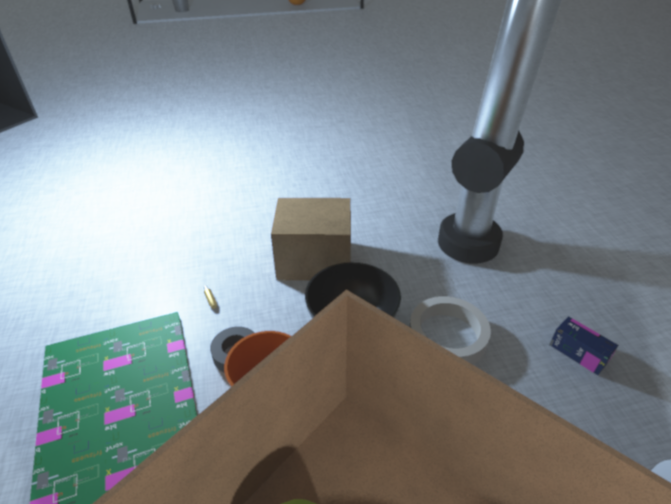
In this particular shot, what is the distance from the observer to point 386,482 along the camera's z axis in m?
0.48

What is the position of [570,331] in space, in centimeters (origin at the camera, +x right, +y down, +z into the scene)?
(28.8, 9.7, 58.4)

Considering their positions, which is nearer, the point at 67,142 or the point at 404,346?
the point at 404,346

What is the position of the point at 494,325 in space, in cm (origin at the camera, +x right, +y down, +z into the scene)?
(21.2, 9.8, 63.6)

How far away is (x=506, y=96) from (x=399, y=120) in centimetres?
54.8

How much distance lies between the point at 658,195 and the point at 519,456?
69.8cm

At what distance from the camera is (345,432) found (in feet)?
1.70

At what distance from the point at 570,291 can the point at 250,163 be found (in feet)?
2.05

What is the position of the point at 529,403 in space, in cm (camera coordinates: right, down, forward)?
(14.5, 11.3, 35.6)

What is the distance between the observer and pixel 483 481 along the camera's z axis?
0.45m

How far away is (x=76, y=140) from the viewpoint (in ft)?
3.42

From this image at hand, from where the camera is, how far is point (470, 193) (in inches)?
26.63

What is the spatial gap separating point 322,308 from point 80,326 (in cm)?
32.3

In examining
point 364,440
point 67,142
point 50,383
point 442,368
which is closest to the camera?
point 442,368

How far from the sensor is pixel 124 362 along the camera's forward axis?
581 mm

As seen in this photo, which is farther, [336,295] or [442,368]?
[336,295]

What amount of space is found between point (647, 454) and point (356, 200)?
21.92 inches

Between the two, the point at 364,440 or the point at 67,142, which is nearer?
the point at 364,440

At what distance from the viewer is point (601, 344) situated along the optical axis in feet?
1.86

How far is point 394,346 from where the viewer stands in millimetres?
434

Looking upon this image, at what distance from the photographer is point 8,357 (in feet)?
1.97

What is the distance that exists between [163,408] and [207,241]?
31.1 cm

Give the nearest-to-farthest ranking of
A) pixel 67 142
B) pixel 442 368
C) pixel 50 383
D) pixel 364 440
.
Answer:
pixel 442 368
pixel 364 440
pixel 50 383
pixel 67 142
